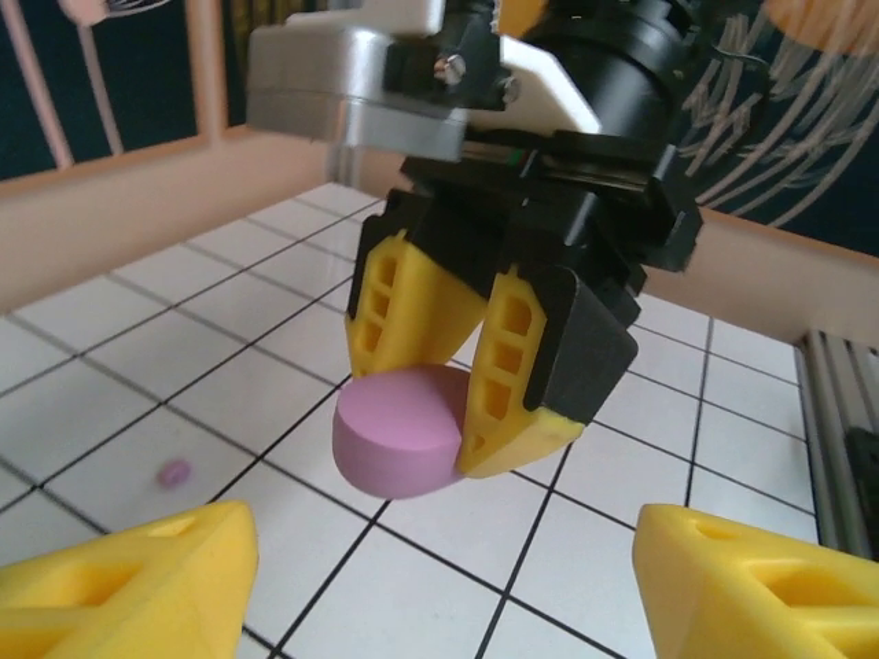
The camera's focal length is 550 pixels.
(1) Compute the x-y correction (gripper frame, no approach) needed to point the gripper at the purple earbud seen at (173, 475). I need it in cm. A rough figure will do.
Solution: Left by 19 centimeters and down by 19 centimeters.
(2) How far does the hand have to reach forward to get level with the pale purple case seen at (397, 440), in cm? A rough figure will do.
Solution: 6 centimeters.
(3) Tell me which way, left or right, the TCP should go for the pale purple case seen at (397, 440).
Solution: Left.
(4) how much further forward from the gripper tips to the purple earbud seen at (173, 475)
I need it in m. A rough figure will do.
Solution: 0.22 meters.
